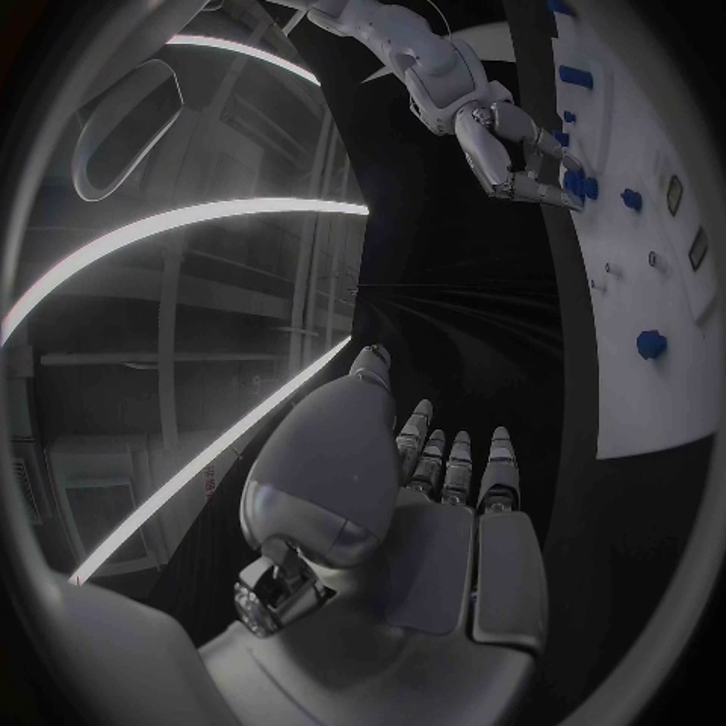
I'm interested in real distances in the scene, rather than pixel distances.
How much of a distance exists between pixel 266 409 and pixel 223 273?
124.9 centimetres

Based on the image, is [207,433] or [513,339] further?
[207,433]

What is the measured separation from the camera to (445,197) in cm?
111.8

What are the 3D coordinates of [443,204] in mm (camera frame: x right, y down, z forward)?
(502, -824, 1135)

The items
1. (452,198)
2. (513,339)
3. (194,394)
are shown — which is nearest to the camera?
(513,339)

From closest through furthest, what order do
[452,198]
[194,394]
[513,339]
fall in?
[513,339] < [452,198] < [194,394]

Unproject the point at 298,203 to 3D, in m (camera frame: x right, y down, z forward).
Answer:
(-0.541, -1.023, 1.408)

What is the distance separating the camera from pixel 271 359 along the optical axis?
2169mm

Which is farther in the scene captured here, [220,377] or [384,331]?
[220,377]

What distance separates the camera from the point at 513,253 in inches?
35.97

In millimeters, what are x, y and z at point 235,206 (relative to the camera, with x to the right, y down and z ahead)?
(-893, -855, 1080)

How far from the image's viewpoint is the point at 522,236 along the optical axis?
0.874 meters

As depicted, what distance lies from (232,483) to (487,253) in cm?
163.7

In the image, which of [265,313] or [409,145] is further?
[265,313]

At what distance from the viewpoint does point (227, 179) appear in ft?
4.780

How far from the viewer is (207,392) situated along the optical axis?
178.0 cm

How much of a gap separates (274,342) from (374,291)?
1.408 m

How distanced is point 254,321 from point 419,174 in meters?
1.936

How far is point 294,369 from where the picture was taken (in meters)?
2.208

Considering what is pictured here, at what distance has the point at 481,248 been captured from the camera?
102.1 cm

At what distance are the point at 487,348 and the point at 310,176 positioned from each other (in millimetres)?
2580

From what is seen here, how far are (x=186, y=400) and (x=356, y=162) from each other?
7.631 ft

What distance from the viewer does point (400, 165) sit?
45.71 inches
